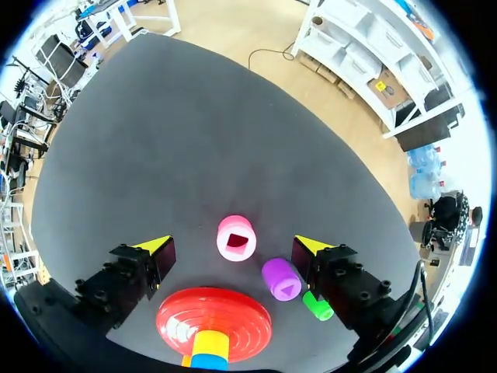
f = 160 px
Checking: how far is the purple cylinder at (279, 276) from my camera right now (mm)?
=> 144
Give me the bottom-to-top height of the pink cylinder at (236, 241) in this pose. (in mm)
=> 54
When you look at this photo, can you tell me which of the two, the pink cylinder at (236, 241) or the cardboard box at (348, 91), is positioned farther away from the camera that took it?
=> cardboard box
